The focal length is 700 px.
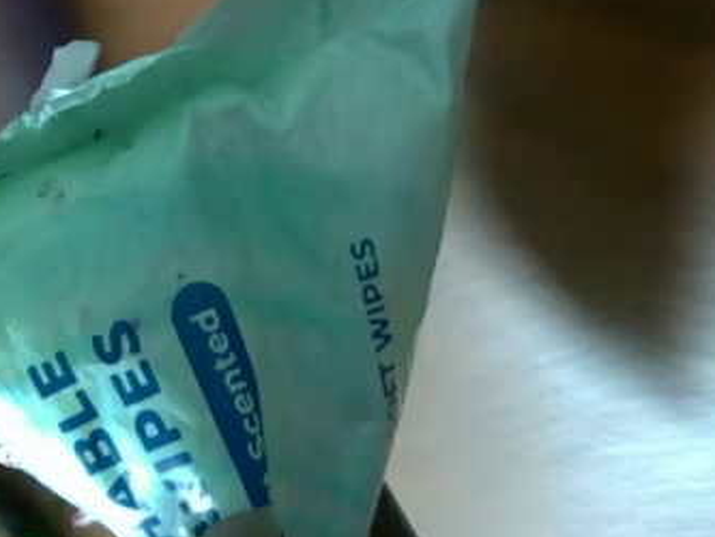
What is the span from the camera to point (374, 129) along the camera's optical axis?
75 mm

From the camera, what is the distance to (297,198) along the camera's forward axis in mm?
71

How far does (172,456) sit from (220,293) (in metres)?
0.016

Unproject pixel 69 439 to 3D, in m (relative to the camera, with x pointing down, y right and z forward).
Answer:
(0.016, -0.027, 0.062)

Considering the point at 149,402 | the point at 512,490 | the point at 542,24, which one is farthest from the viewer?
the point at 512,490

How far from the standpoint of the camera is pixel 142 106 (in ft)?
0.234

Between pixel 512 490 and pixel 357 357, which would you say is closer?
pixel 357 357

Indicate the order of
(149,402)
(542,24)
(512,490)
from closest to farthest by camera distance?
(149,402), (542,24), (512,490)

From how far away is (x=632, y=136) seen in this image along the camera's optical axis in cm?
10.6

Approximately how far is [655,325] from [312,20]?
0.076 metres

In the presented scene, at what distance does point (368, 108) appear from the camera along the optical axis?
2.96 inches

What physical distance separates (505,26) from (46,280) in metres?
0.078

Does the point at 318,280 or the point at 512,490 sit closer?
the point at 318,280

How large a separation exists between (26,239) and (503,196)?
0.081 m

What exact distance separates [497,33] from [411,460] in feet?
0.348

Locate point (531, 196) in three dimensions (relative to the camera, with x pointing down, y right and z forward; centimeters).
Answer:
(-1.2, 2.8, 12.0)

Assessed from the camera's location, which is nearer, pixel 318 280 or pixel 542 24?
pixel 318 280

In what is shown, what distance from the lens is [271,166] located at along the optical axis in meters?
0.071

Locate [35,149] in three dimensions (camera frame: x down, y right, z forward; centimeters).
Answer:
(-1.3, -3.4, 6.9)

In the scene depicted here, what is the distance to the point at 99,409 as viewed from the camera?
0.062 meters

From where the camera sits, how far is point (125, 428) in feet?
0.205

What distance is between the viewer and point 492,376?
0.145 metres
